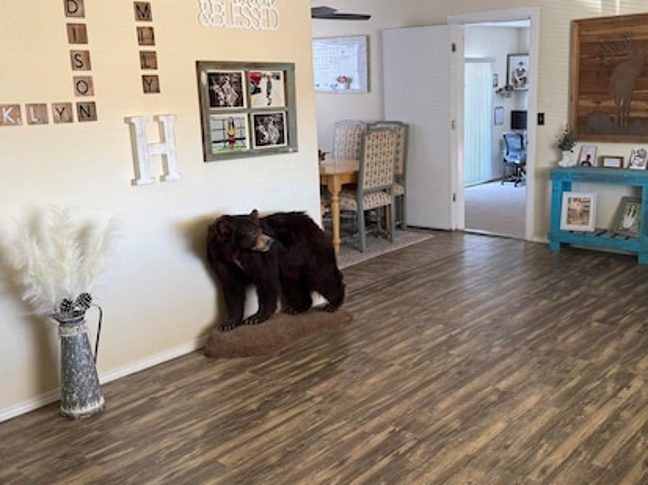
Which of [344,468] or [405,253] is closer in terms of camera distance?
[344,468]

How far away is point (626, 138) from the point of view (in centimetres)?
530

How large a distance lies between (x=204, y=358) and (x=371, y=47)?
416 centimetres

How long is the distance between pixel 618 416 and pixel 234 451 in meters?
1.70

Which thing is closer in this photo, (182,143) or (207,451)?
(207,451)

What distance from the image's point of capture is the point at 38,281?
122 inches

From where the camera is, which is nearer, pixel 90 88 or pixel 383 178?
pixel 90 88

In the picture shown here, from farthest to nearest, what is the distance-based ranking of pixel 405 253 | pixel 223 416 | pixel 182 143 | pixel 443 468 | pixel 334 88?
1. pixel 334 88
2. pixel 405 253
3. pixel 182 143
4. pixel 223 416
5. pixel 443 468

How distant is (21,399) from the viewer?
3.36 meters

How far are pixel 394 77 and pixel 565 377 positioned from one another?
13.5ft

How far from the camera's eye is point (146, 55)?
3.58m

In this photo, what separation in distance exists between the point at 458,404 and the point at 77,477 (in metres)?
1.65

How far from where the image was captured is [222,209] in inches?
160

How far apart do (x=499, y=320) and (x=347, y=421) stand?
153 centimetres

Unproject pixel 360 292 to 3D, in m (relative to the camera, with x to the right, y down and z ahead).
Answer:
(0.27, 0.37, 4.89)

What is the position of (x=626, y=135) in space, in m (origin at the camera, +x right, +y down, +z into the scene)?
(2.51, -0.88, 5.30)

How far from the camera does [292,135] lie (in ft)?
14.2

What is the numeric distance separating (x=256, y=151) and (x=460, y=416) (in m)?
2.05

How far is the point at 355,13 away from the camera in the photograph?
6956 millimetres

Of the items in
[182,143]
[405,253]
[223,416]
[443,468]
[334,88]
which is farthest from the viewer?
[334,88]

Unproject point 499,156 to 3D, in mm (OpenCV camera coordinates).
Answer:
(2635, -1294, 9780)

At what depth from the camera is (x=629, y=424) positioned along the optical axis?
2.83 meters

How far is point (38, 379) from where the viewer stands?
3414 mm
